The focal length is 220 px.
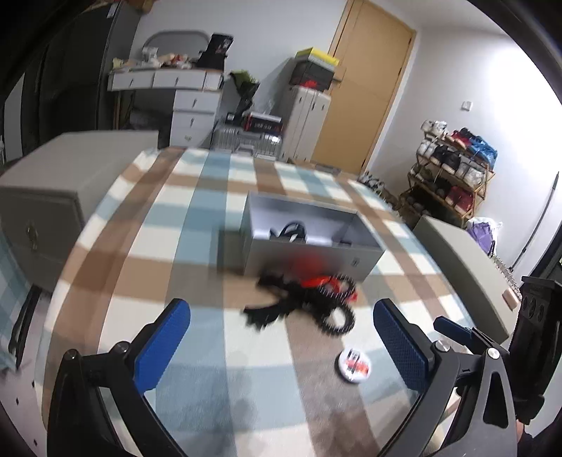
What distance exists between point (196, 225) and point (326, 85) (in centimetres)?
171.2

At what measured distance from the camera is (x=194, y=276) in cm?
23.1

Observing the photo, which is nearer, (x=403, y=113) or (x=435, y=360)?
(x=435, y=360)

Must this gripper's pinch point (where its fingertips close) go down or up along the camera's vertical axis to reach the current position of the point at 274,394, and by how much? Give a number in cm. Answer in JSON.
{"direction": "down", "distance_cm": 9.9}

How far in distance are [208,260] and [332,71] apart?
179.5cm

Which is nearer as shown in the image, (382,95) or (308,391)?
(308,391)

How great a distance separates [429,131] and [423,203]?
0.60 m

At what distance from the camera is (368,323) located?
245 millimetres

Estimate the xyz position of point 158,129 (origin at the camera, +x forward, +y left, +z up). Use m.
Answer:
(1.411, 1.016, 0.918)

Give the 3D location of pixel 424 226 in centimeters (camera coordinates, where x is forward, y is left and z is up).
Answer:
(51.6, -40.3, 4.0)

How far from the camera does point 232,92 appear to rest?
1.55 meters

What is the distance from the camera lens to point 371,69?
5.199ft

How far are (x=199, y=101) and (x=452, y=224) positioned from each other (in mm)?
2034

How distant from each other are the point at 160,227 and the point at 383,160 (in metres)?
2.49

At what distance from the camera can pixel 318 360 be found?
192mm

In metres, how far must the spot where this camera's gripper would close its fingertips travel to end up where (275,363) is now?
0.09

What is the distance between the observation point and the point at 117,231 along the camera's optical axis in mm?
238

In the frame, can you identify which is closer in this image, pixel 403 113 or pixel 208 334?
pixel 208 334

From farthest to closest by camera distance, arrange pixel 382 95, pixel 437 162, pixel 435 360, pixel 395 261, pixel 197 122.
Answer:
pixel 382 95 > pixel 197 122 > pixel 437 162 > pixel 395 261 > pixel 435 360

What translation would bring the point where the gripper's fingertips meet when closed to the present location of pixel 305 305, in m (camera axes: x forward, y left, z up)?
(0.113, -0.028, -0.041)

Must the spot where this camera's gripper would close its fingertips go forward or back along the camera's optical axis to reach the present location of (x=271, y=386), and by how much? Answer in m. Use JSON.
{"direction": "forward", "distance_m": 0.029}

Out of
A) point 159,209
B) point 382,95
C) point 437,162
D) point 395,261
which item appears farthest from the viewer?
point 382,95

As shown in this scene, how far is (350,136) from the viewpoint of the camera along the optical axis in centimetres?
211.3

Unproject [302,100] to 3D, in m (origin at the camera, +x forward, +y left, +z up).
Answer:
(1.345, -0.154, 1.031)

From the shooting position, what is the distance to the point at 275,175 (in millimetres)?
526

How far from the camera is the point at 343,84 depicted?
1.71 m

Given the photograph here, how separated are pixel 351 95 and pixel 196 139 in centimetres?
160.0
